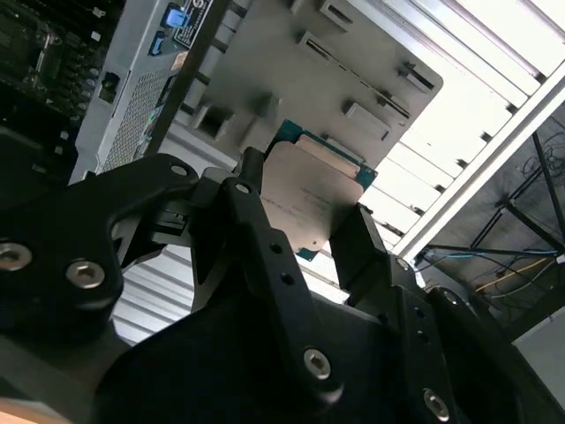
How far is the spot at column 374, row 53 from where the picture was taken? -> 0.367 m
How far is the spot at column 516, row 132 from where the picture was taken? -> 0.410 m
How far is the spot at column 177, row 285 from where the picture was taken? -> 0.520 m
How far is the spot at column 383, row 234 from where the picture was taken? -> 0.478 m
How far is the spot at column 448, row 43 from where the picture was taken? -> 0.368 m
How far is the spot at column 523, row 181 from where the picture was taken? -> 1.319 m
